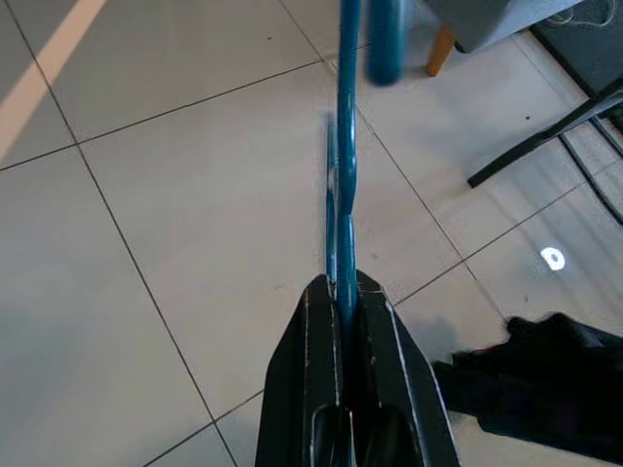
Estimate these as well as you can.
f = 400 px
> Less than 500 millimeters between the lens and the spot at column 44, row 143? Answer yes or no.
No.
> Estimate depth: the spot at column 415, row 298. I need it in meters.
~0.842 meters.
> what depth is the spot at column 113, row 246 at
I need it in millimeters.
~782 millimeters.
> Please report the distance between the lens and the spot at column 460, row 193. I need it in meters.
~0.956 meters.
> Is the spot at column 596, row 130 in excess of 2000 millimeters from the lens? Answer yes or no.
No.
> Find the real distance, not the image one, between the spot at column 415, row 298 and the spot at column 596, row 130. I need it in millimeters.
~742 millimeters.
